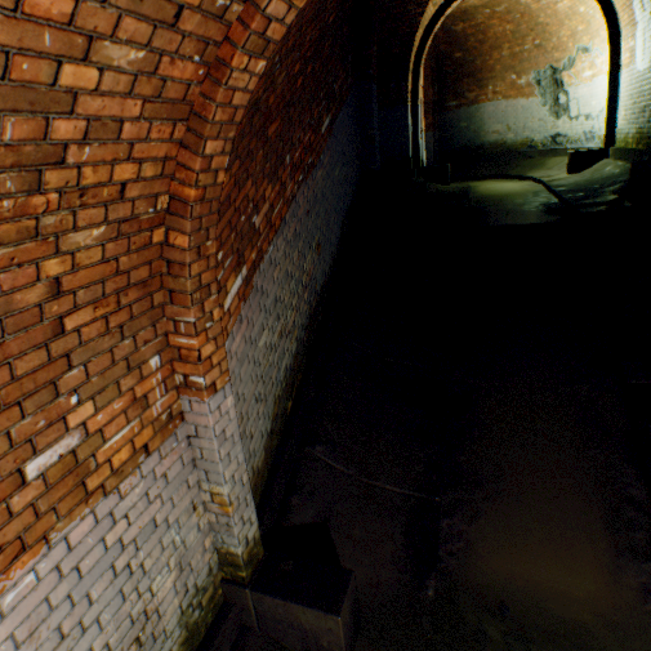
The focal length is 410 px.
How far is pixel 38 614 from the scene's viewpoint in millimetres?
1908

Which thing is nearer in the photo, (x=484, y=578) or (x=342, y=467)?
(x=484, y=578)

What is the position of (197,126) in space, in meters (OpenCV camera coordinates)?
(-0.60, -0.94, 1.87)

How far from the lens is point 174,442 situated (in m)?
2.66

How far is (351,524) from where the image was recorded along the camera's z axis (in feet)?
12.7

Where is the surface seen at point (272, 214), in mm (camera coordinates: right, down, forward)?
(-481, -1019, 3668)

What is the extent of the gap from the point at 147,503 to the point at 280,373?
1.76 m

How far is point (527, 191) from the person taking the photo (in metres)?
9.23

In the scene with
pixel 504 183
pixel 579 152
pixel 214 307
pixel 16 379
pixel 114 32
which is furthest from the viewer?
pixel 504 183

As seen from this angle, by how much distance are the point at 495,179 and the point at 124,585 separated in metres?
13.3

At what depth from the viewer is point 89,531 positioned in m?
2.12

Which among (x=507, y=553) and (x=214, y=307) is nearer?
(x=214, y=307)

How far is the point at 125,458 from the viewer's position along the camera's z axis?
2.29 m

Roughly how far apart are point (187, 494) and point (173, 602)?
64cm

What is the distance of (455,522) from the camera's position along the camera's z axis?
151 inches

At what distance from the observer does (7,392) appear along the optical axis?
1631 mm

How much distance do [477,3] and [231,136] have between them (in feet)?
40.7

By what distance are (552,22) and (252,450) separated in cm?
1334

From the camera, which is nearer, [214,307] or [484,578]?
[214,307]

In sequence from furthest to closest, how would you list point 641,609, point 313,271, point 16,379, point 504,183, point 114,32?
point 504,183
point 313,271
point 641,609
point 16,379
point 114,32

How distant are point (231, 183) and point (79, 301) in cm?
146

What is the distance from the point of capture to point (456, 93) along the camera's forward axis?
1363cm

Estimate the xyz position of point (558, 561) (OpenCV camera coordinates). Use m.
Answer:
(1.86, 1.86, 3.47)
